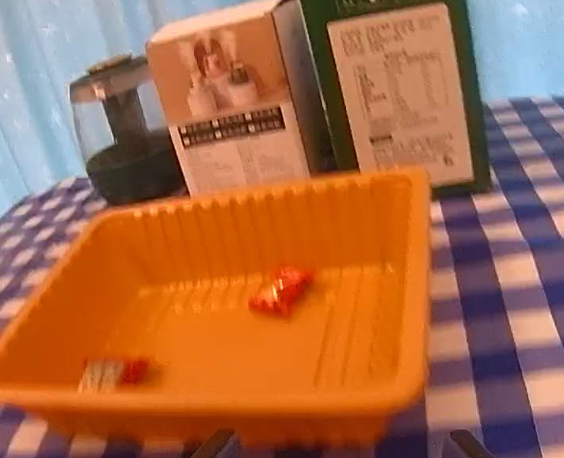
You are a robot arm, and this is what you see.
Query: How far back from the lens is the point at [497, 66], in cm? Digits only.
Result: 72.0
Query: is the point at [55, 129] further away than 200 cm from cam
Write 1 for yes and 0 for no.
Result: 0
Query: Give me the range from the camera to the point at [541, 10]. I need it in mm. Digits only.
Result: 660
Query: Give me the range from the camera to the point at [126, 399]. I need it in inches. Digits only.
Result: 11.0
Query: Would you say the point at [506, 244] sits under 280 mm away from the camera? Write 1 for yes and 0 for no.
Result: 0
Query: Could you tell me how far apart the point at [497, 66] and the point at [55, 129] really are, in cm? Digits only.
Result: 83.1
